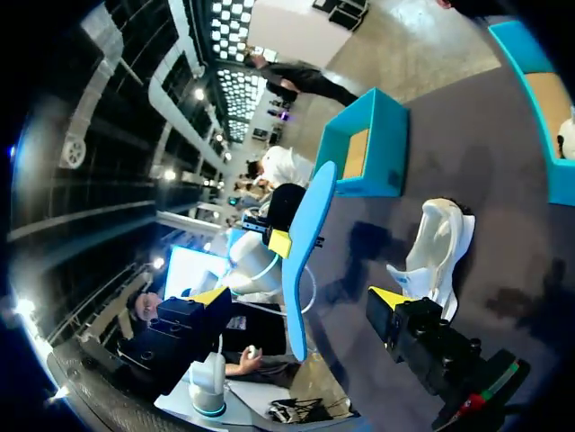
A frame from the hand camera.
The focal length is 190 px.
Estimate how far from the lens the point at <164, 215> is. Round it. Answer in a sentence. The point at <164, 215> is at a depth of 544 cm.
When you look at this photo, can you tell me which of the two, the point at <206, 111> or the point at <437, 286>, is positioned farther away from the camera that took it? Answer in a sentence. As for the point at <206, 111> and the point at <437, 286>, the farther away is the point at <206, 111>.
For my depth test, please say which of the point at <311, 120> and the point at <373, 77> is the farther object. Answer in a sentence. From the camera's viewpoint, the farther of the point at <311, 120> and the point at <373, 77> is the point at <311, 120>.
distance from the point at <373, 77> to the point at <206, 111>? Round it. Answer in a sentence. The 3D distance between the point at <373, 77> and the point at <206, 111> comes to 640 cm.
